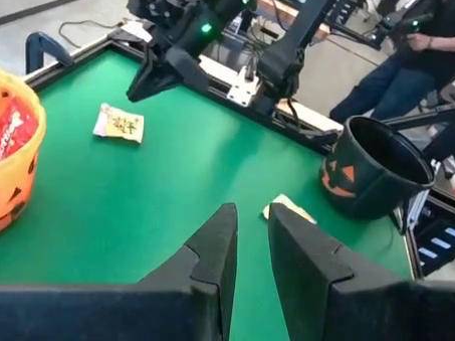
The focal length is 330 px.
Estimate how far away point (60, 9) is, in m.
2.57
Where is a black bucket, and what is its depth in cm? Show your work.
Location: (377, 171)
Edge pixels: (331, 151), (411, 195)
Span in the image = √((411 − 331)² + (195 − 151)²) = 91 px
Actual span ≈ 14.6 cm
Depth = focal length × actual span ÷ span in the image = 330 × 14.6 ÷ 91 = 52.9 cm
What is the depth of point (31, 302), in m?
0.04
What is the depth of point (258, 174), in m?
0.60
